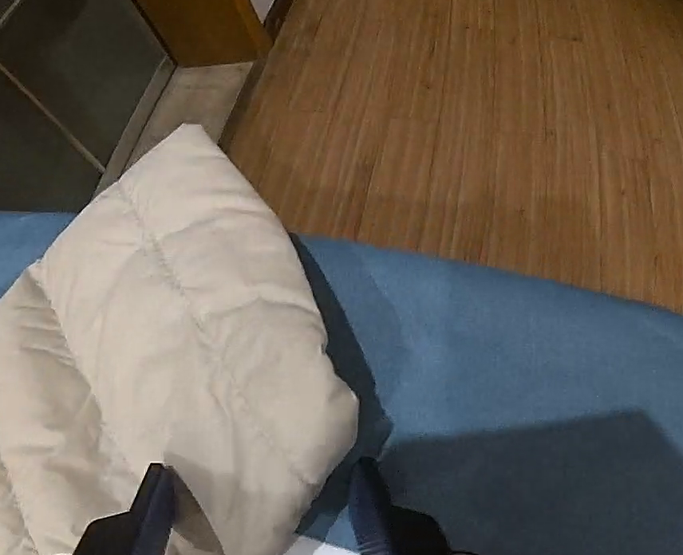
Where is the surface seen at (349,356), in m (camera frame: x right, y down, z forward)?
(0.002, 0.023, 0.141)

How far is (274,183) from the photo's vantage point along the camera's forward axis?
110.2cm

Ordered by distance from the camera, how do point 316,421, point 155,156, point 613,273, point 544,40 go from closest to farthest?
1. point 316,421
2. point 155,156
3. point 613,273
4. point 544,40

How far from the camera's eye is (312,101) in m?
1.200

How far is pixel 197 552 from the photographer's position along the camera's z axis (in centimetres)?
10.4

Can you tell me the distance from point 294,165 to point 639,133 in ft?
2.801

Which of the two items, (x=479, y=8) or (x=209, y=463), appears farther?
(x=479, y=8)

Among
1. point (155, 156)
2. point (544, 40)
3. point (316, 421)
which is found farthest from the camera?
point (544, 40)

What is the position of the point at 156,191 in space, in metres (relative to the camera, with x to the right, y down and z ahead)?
(-0.059, -0.029, 0.151)

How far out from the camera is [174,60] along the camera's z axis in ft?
4.521

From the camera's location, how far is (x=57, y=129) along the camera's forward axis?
1013 mm

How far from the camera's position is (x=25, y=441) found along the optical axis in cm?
12.6

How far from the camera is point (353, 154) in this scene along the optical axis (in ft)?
3.610

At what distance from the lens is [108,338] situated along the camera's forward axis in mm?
133

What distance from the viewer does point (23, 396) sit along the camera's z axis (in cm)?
13.2

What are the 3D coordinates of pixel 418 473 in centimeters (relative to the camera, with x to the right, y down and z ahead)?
(2.2, 5.2, 12.4)

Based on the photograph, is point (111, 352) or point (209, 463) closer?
point (209, 463)

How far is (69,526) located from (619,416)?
162 millimetres

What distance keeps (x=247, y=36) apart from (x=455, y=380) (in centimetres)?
137.7

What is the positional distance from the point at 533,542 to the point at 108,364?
0.131 m

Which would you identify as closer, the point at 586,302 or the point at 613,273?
the point at 586,302

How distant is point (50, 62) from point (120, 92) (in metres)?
0.255

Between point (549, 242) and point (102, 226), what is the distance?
921mm
